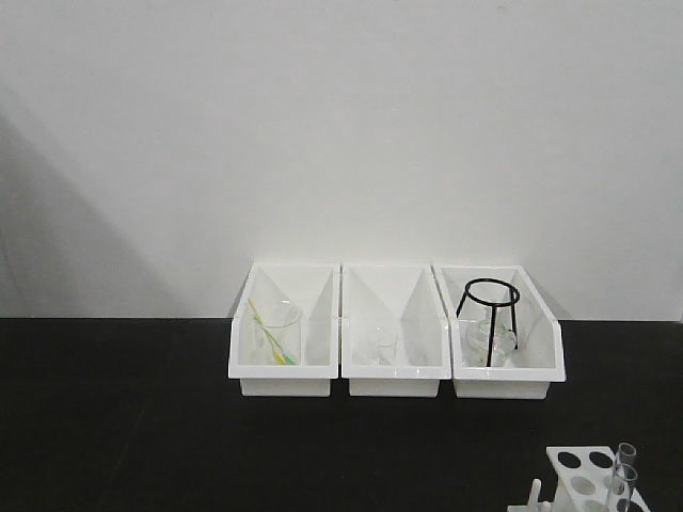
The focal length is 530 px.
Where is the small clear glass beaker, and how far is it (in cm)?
(380, 347), 86.7 cm
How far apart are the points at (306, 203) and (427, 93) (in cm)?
25.9
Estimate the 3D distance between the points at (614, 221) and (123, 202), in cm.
82.9
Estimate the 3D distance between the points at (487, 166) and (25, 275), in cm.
82.0
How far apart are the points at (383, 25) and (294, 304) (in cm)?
48.0
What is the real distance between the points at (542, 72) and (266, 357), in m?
0.617
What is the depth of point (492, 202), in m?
0.869
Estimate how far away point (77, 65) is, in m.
0.790
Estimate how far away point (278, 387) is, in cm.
76.8
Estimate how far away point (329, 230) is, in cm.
90.1
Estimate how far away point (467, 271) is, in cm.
90.9
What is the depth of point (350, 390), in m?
0.771
